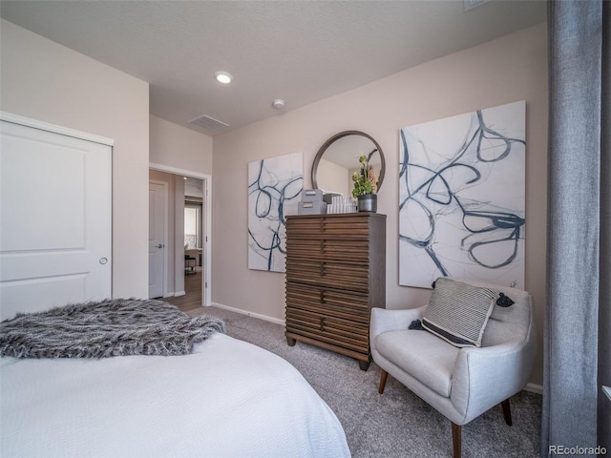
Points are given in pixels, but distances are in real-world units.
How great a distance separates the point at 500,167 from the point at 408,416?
1901 millimetres

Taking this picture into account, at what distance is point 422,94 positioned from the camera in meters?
2.32

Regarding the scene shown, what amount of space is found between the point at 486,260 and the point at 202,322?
6.79 feet

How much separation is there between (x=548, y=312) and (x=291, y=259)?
6.37 feet

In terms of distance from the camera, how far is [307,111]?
3039 mm

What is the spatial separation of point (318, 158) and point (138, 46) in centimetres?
187

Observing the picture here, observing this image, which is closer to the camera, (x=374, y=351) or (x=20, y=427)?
(x=20, y=427)

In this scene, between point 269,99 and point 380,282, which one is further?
point 269,99

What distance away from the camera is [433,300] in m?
1.85

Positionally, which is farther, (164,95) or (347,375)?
(164,95)

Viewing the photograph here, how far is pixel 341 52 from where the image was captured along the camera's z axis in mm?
2156

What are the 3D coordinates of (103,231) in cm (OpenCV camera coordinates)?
(-186, 2, 234)

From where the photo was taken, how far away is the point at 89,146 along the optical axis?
2260 millimetres

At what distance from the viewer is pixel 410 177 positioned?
234 cm

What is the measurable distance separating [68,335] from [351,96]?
289 centimetres

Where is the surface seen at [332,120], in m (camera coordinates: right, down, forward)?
(0.31, -1.22, 2.85)

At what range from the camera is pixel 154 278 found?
4465 mm

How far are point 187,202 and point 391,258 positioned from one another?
8969mm

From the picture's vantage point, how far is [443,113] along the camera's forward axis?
2221mm

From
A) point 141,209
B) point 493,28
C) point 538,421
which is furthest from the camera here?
point 141,209

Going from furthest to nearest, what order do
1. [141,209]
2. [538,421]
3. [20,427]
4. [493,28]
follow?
[141,209] → [493,28] → [538,421] → [20,427]

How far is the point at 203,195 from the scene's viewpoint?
402 cm

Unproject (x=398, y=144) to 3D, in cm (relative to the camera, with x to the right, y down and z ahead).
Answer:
(89, -81, 243)
